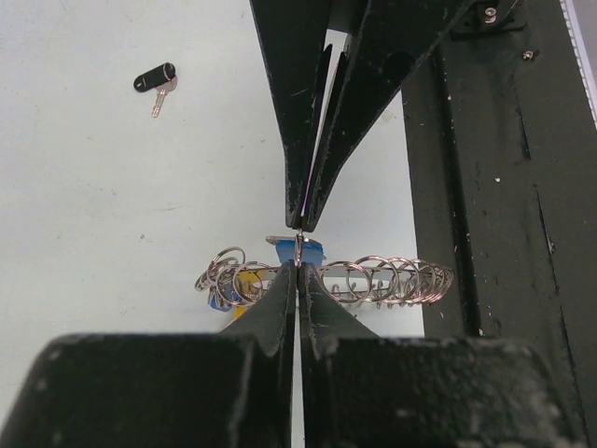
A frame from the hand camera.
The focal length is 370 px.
Operator: Estimate the real-world distance between the black key at (157, 78) and pixel (196, 39). Give it in mm.
Robot: 64
Operator: What distance is the black key at (157, 78) from the camera at? Give it in mm.
Robot: 385
Operator: what depth is pixel (489, 32) at
Give it in mm.
Robot: 350
Operator: What is the depth value of pixel (196, 39)? Give it in mm.
Robot: 401
Operator: Is pixel (67, 40) more in the foreground than pixel (46, 236)? Write 1 for yes and 0 for no.
Robot: 0
Operator: Determine whether pixel (212, 182) is positioned at a distance of less than 700 millimeters from the camera. Write 1 for yes and 0 for no.
Robot: 1
Operator: Tell me how far into the scene pixel (463, 18) sits, measured from the camera. Give it in mm.
Robot: 355
